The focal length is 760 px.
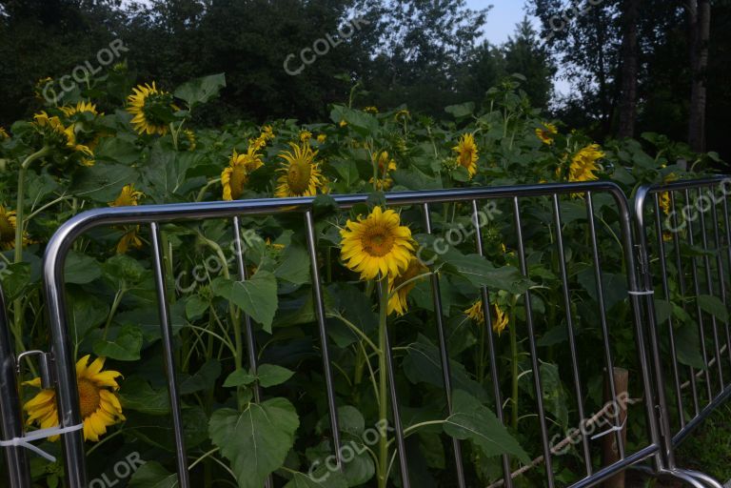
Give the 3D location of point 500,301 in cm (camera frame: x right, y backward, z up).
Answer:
(41, -233, -18)

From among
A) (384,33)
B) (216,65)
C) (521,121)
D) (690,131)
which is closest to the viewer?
(521,121)

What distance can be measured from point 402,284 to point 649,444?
1.56 meters

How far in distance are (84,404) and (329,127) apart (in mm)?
2360

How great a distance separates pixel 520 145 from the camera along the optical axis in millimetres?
4438

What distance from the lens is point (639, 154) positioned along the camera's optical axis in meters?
4.30

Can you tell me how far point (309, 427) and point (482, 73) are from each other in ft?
192

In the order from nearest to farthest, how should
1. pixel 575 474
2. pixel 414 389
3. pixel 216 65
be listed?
pixel 414 389
pixel 575 474
pixel 216 65

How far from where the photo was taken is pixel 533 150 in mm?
4531

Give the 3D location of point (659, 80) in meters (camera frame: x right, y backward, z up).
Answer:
(11.07, -28.81, 6.15)

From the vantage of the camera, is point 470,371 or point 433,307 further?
point 470,371

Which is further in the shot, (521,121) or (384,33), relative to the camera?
(384,33)

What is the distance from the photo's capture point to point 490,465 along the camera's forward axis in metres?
2.49

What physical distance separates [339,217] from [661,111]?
3018 centimetres

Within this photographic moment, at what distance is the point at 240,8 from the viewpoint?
32.9 metres

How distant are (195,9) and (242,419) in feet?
113

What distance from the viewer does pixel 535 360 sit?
8.08ft

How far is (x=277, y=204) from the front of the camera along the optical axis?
1693mm

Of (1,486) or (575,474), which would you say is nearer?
(1,486)

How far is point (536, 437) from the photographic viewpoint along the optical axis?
3.20 metres

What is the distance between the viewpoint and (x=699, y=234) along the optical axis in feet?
13.8

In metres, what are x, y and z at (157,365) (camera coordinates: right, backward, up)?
(-0.51, -1.87, -0.30)

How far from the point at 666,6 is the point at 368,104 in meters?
18.0
